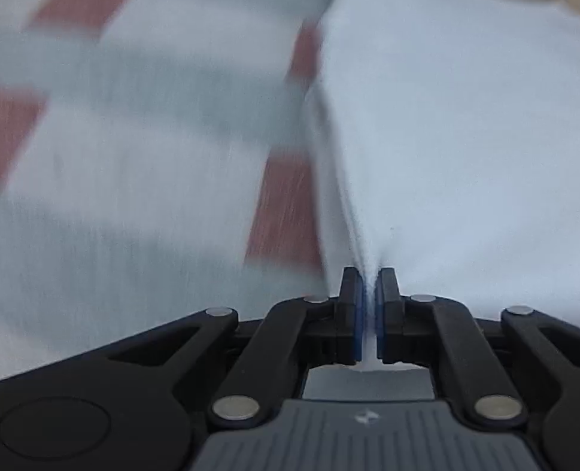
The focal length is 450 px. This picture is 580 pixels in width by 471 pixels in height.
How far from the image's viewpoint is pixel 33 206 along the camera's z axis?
213 mm

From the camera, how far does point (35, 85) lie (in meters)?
0.257

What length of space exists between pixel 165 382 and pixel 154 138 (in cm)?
20.8

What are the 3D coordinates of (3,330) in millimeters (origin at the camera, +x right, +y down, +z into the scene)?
(-137, 47, 176)

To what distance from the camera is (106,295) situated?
19.9cm

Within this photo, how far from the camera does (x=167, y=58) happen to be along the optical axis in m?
0.296

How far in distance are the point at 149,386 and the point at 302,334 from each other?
4.0 centimetres

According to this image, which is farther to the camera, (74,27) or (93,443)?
(74,27)

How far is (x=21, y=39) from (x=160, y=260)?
0.749 ft

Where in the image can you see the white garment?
[509, 140]

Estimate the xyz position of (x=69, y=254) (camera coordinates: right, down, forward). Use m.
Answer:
(-0.112, 0.011, 0.205)

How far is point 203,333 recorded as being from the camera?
9.4cm

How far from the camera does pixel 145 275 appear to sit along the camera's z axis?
0.209m

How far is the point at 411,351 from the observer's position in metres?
0.104

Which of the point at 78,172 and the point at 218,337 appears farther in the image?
the point at 78,172

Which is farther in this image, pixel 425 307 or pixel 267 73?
pixel 267 73

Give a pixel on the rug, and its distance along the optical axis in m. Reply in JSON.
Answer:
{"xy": [78, 140], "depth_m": 0.242}

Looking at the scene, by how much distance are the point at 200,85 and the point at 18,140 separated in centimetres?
12.9

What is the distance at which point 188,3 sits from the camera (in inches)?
13.45
